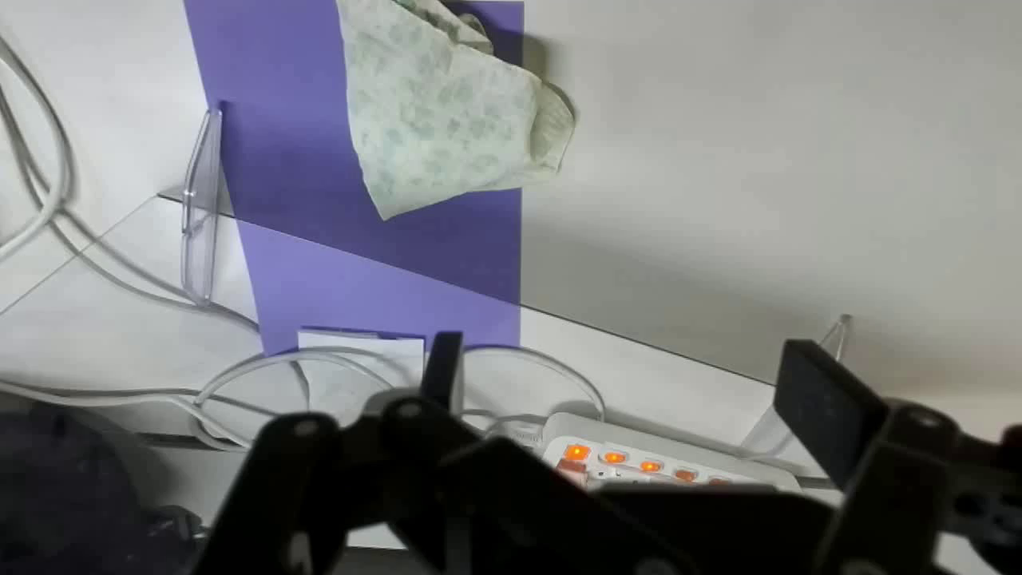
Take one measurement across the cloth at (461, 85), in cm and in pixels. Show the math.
Physical size ~ 13.9 cm
Edge pixels: (348, 113), (524, 70)
Apparent size = sqrt((524 - 348)**2 + (113 - 70)**2) = 181 px
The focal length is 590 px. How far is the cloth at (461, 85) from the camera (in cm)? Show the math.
Depth = focal length * physical size / apparent size = 590 * 13.9 / 181 = 45.3 cm
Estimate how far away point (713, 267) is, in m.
0.562
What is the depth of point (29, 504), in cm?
59.6
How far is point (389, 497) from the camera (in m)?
0.116
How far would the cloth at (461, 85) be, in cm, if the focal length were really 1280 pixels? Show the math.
Depth = focal length * physical size / apparent size = 1280 * 13.9 / 181 = 98.3 cm
